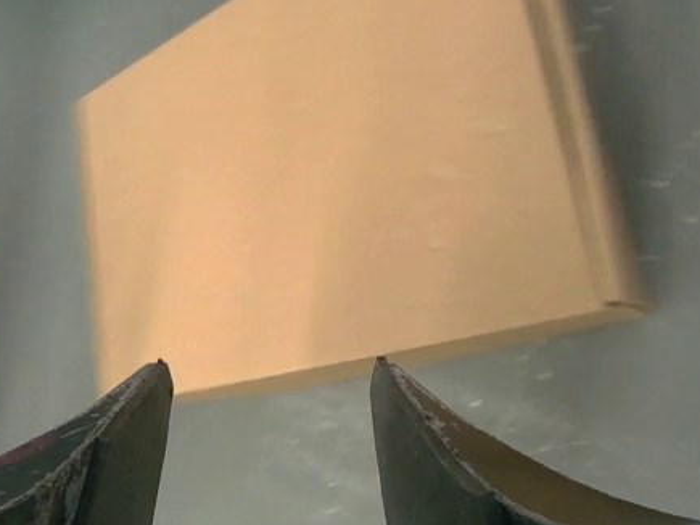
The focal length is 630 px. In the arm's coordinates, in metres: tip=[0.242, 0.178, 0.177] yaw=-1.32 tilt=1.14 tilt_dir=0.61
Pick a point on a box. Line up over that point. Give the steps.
Box: pixel (353, 171)
Spot straight below the gripper: (496, 378)
Error right in the image ~ -0.033 m
Error up in the image ~ 0.083 m
Image right, in the arm's axes = (cos(yaw), sin(yaw)) = (cos(-1.32), sin(-1.32)) = (0.248, -0.969)
Image up, in the arm's axes = (-sin(yaw), cos(yaw)) = (0.969, 0.248)
Move = error right * image right + error up * image up = -0.033 * (0.248, -0.969) + 0.083 * (0.969, 0.248) = (0.072, 0.053) m
Target = tip + move = (0.242, 0.178) + (0.072, 0.053) = (0.314, 0.231) m
Distance to move = sqrt(0.072**2 + 0.053**2) = 0.089 m
Lined up before the move (within 0.02 m)? 0.089 >= 0.02, so no
